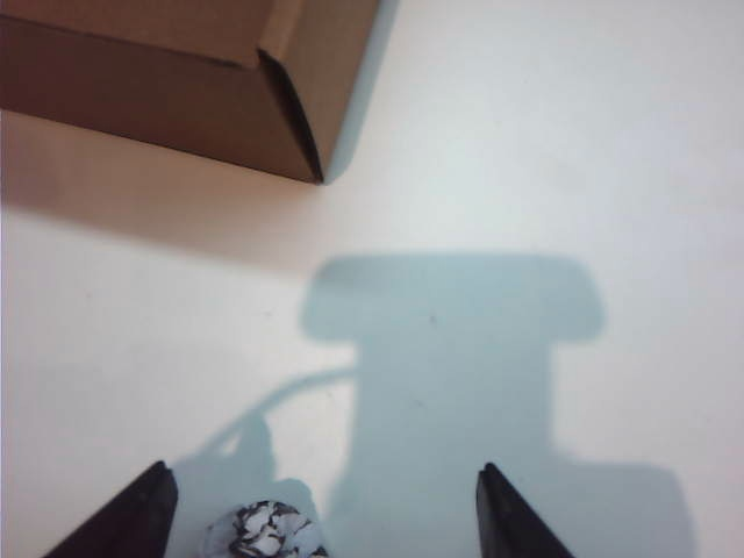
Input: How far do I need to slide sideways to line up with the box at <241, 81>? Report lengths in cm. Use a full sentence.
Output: The sideways correction needed to align the end effector with the box at <241, 81> is 2.0 centimetres to the left.
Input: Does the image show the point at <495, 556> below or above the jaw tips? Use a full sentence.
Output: The point at <495, 556> appears below the jaw tips in the image.
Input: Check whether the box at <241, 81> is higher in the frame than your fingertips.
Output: Yes.
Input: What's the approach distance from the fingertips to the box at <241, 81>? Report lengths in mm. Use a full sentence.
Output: The remaining forward travel before the fingers are even with the box at <241, 81> is 48 millimetres.
